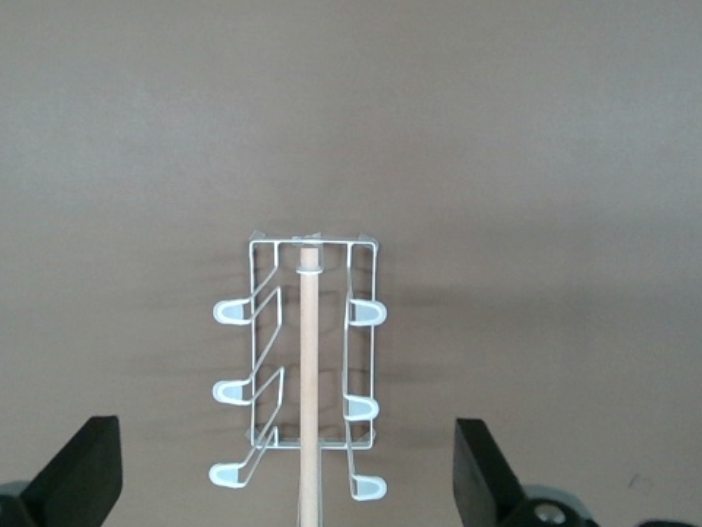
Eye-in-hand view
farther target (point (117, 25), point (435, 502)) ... point (435, 502)
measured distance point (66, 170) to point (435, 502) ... 546 mm
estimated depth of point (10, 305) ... 597 mm
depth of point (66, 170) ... 578 mm
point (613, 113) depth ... 596 mm
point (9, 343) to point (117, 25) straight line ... 362 mm
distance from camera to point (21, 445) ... 621 mm
